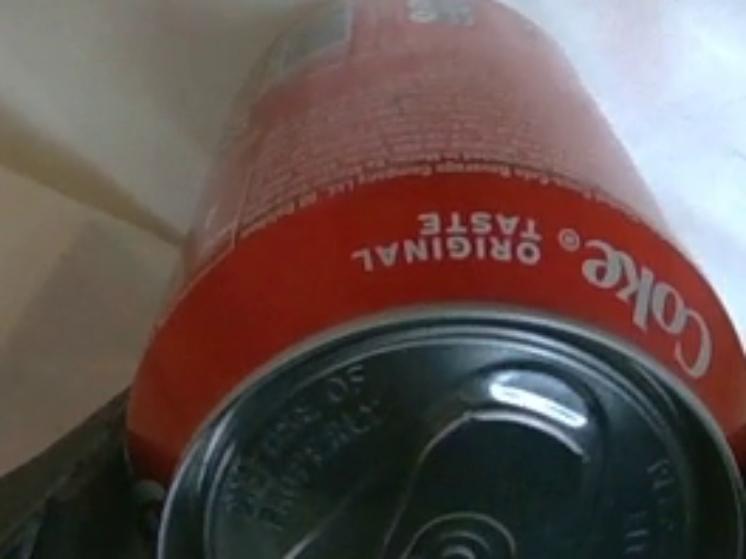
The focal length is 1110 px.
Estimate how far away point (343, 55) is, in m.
0.148
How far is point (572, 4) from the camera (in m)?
0.184
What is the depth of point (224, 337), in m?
0.100
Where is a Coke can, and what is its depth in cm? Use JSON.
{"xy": [445, 396], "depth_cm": 9.7}
